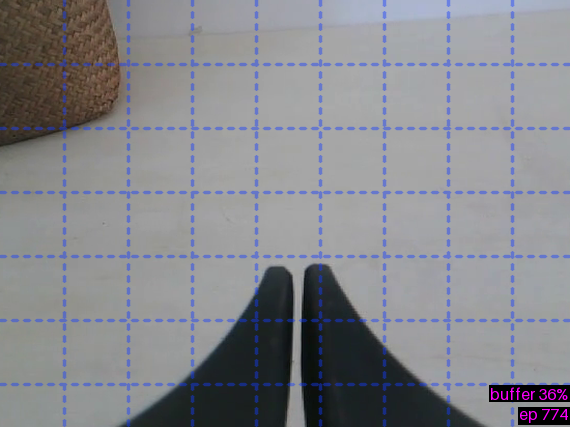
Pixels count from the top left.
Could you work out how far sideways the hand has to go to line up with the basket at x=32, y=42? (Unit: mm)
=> 225 mm left
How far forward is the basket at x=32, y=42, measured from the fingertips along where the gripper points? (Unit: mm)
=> approximately 353 mm
